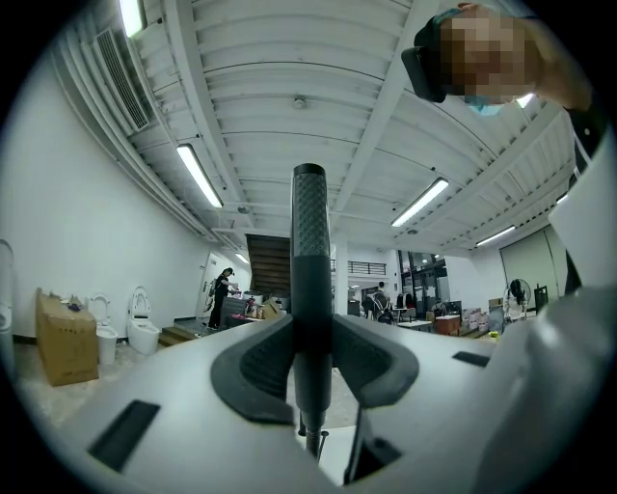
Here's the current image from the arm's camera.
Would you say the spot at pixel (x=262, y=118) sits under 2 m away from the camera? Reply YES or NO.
YES
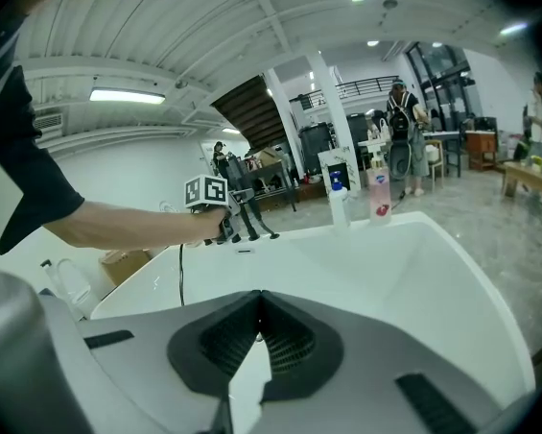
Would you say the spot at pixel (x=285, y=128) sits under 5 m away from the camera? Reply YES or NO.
YES
